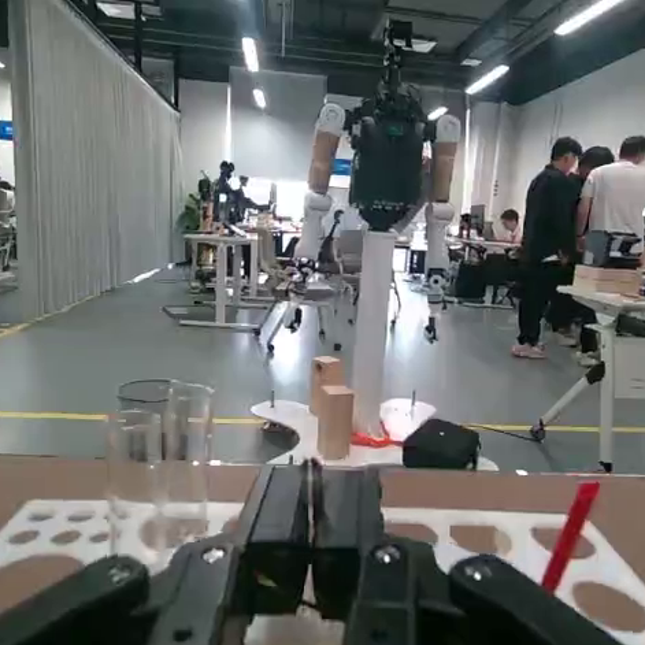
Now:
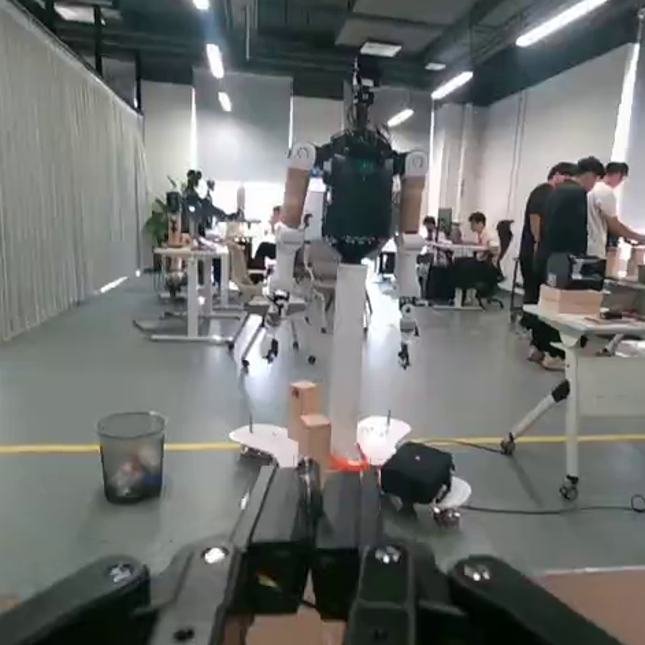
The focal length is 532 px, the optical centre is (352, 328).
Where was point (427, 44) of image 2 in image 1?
[463, 39]
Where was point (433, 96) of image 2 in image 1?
[467, 92]
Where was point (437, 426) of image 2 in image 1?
[463, 413]
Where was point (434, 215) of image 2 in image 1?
[467, 212]
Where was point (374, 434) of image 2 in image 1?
[398, 414]
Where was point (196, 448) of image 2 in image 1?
[219, 422]
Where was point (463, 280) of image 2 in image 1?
[494, 277]
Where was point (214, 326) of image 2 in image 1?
[242, 315]
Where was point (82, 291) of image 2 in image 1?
[115, 278]
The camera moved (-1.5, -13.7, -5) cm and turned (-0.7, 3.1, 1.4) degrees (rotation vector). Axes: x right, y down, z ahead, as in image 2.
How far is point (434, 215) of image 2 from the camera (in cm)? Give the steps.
Match in image 1: (467, 212)
Lens distortion: small
Without the rotation = (467, 212) rotated by (0.7, -3.1, -1.4) degrees = (435, 204)
Shift in y = 204 − 215 = -11 px
Pixels from centre = 204 − 328 = -124 px
Depth = (focal length × move down − pixels from centre × move ahead) / shift = (532 × (-13.7) − (-124) × (-5)) / (-11) = (-7288.4 − 620) / (-11) = -7908.4 / (-11) = 718.9 cm
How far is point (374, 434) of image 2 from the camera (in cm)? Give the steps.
Match in image 1: (398, 414)
Lens distortion: small
Without the rotation = (398, 414) rotated by (0.7, -3.1, -1.4) degrees = (371, 406)
Shift in y = 406 − 434 = -28 px
Pixels from centre = 406 − 328 = 78 px
Depth = (focal length × move down − pixels from centre × move ahead) / shift = (532 × (-13.7) − 78 × (-5)) / (-28) = (-7288.4 − (-390)) / (-28) = -6898.4 / (-28) = 246.4 cm
